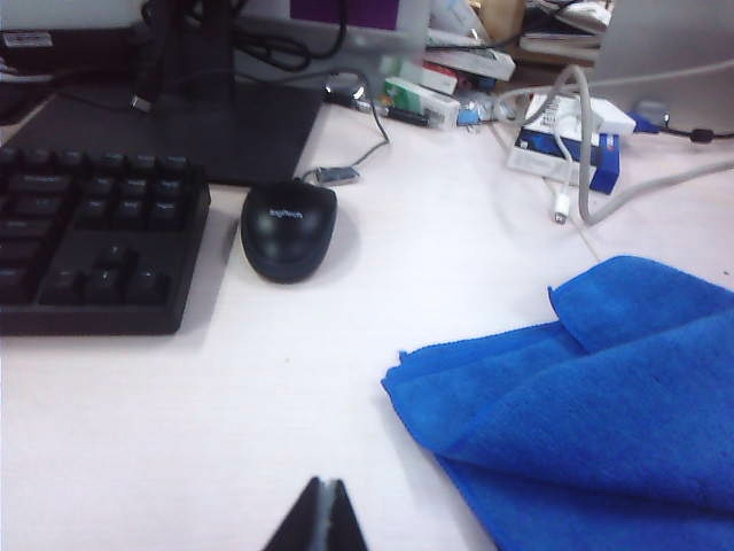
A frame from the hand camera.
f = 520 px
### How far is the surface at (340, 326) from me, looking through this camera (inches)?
About 11.9 inches.

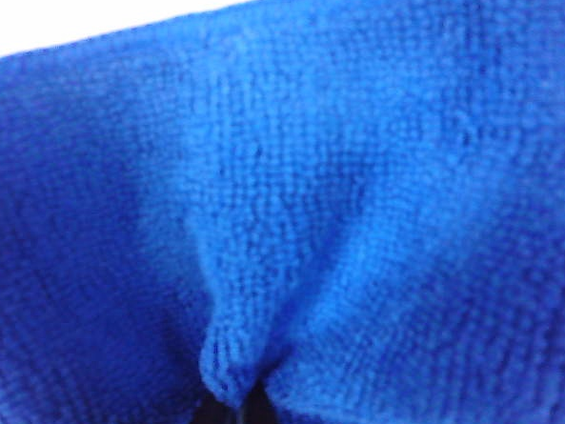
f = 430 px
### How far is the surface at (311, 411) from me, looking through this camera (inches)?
About 3.5 inches.

